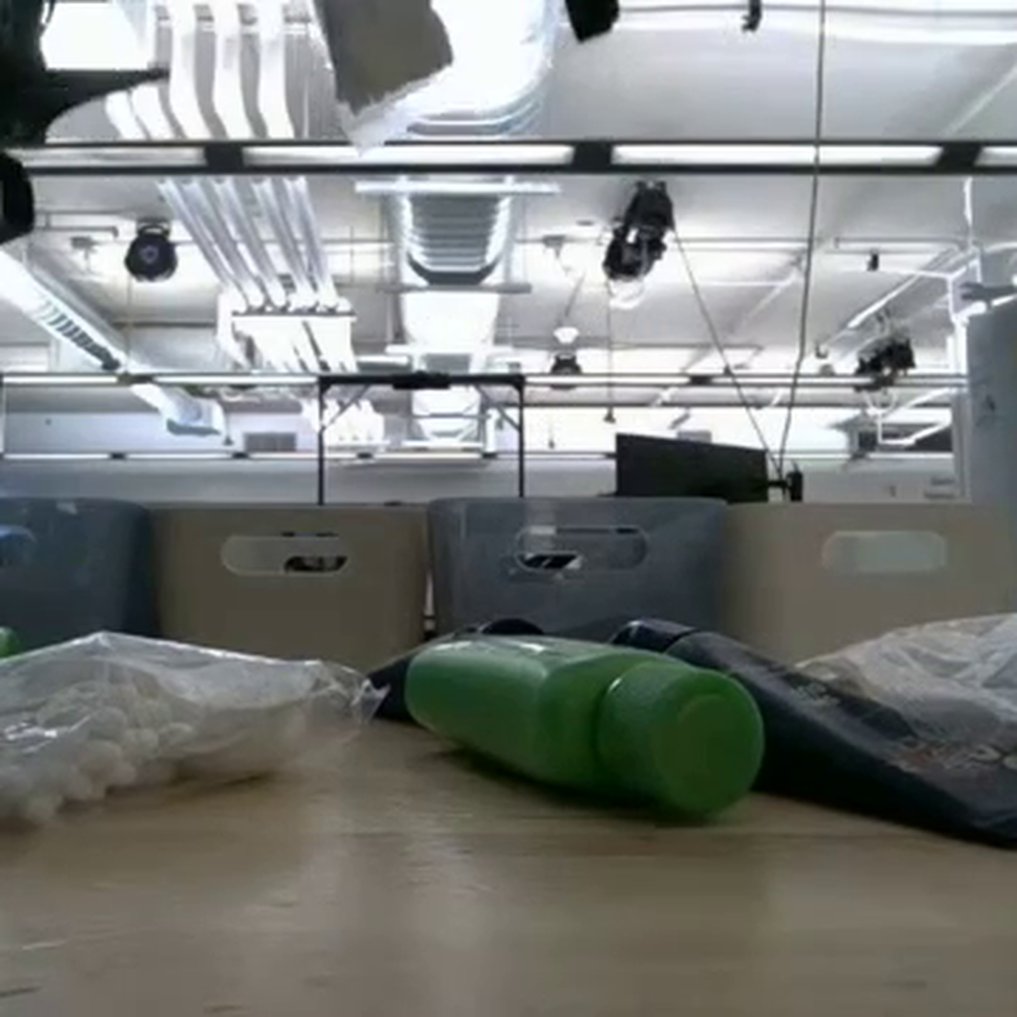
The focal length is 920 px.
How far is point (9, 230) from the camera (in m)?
0.418
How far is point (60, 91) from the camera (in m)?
0.378
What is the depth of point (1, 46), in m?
0.439
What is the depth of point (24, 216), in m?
0.434
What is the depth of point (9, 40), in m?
0.443
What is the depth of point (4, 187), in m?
0.431
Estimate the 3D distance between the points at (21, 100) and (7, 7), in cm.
10.3
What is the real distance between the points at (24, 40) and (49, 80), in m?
0.103
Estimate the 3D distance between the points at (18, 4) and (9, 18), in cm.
0.9
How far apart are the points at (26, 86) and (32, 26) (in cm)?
11.0
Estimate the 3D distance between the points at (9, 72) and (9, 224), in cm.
7.0
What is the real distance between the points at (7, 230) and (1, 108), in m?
0.058
